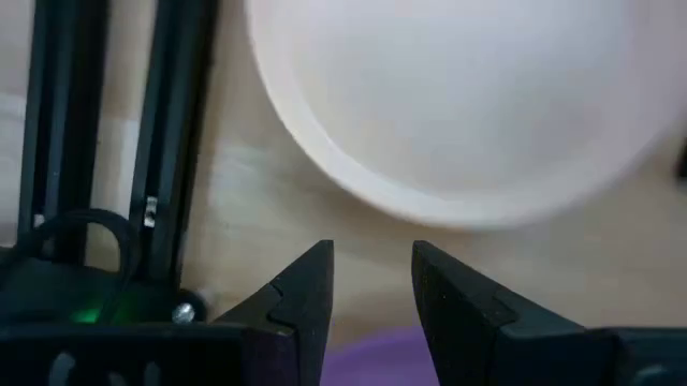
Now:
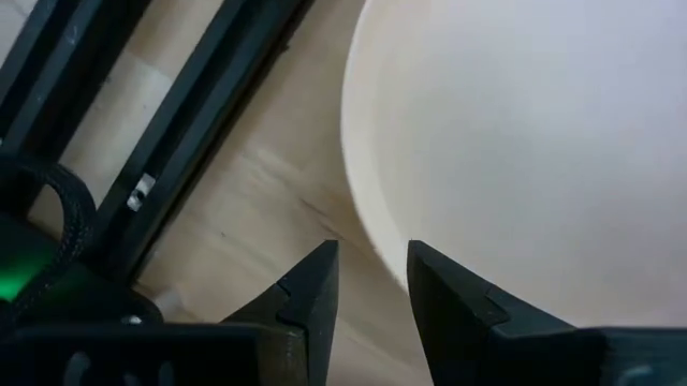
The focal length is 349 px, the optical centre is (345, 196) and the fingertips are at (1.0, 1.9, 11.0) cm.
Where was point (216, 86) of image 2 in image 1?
[171, 112]
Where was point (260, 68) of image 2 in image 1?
[199, 86]
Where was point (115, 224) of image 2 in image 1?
[143, 242]
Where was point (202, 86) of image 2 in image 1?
[162, 117]
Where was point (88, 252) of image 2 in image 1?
[133, 271]
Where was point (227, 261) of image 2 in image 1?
[240, 244]
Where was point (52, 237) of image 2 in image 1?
[107, 272]
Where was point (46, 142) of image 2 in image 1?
[76, 200]
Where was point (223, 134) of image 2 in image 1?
[194, 147]
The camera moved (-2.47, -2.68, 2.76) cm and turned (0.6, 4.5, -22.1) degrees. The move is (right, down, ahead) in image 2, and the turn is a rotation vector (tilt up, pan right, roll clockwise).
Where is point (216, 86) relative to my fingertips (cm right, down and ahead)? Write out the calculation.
Same point in image 1: (171, 112)
Lens distortion: small
Without the rotation = (171, 112) rotated by (-0.6, -4.5, 22.1) degrees = (183, 46)
Disparity in y = 46 - 86 = -40 px
Pixels from centre = 46 - 196 = -150 px
Depth = (focal length · move down - pixels from centre · move ahead) / disparity = (349 · (-2.68) - (-150) · 2.76) / (-40) = (-935.32 - (-414)) / (-40) = -521.32 / (-40) = 13.0 cm
Right of the camera = (x - centre x) · depth / focal length = (216 - 345) · 13.0 / 349 = -4.8 cm
Down from the camera = (y - centre y) · depth / focal length = (86 - 196) · 13.0 / 349 = -4.1 cm
Offset = (right, down, depth) - fingertips = (-4.8, -4.1, 13.0) - (1.0, 1.9, 11.0) = (-5.8, -6.0, 2.0) cm
Would closing now pinch that exact spot? no
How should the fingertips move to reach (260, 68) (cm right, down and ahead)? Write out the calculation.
Same point in image 1: (199, 86)
Lens distortion: small
Without the rotation = (199, 86) rotated by (-0.6, -4.5, 22.1) degrees = (221, 33)
Disparity in x = 221 - 260 = -39 px
Pixels from centre = 221 - 345 = -124 px
Depth = (focal length · move right - pixels from centre · move ahead) / disparity = (349 · (-2.47) - (-124) · 2.76) / (-39) = (-862.03 - (-342.24)) / (-39) = -519.79 / (-39) = 13.3 cm
Right of the camera = (x - centre x) · depth / focal length = (260 - 345) · 13.3 / 349 = -3.2 cm
Down from the camera = (y - centre y) · depth / focal length = (68 - 196) · 13.3 / 349 = -4.9 cm
Offset = (right, down, depth) - fingertips = (-3.2, -4.9, 13.3) - (1.0, 1.9, 11.0) = (-4.2, -6.8, 2.3) cm
Would closing now pinch that exact spot? no
